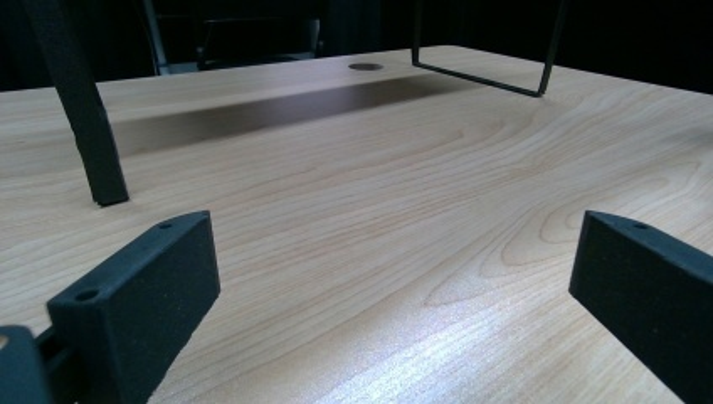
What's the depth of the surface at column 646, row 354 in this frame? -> It's 7.4 centimeters away.
